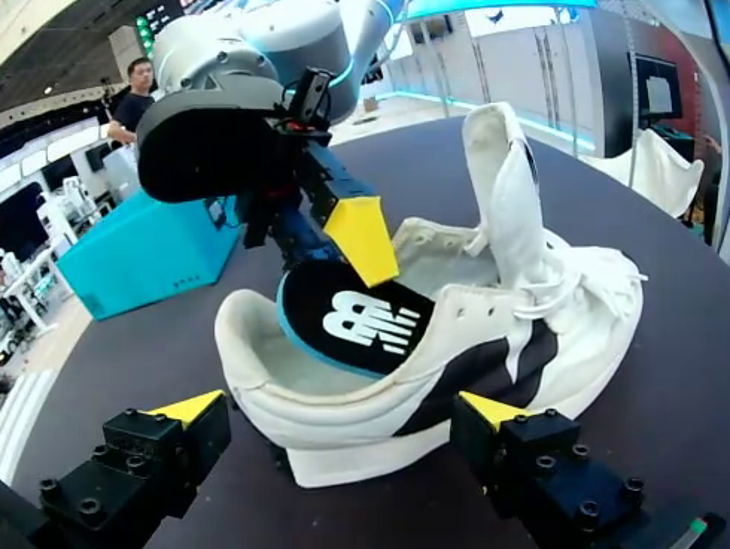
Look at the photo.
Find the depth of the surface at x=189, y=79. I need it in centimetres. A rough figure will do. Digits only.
18
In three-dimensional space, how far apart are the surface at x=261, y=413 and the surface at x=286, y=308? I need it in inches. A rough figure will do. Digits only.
2
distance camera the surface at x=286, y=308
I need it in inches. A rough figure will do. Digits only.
5
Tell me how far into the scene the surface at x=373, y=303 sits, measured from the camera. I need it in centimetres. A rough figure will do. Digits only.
15
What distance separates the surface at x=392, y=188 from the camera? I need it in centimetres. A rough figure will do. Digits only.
52
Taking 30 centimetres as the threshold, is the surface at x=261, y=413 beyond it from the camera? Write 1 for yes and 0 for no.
0
